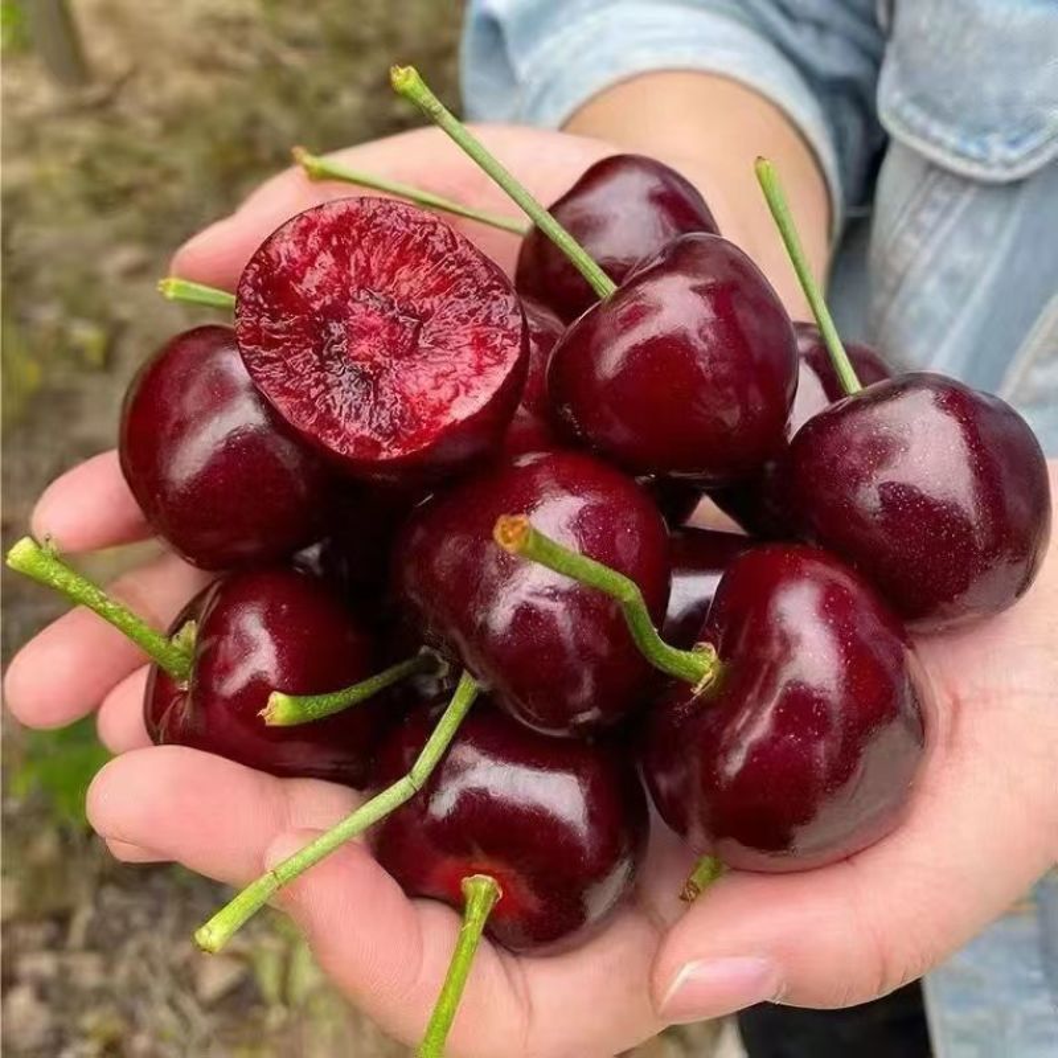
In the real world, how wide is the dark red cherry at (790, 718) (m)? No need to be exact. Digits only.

0.03

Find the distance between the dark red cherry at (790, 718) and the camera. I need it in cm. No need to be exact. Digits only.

21

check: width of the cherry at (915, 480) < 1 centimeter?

No

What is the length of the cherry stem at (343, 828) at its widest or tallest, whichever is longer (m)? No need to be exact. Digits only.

0.04

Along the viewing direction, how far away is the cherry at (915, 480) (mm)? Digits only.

221

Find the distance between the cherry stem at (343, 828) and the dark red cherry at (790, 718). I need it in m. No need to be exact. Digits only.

0.05

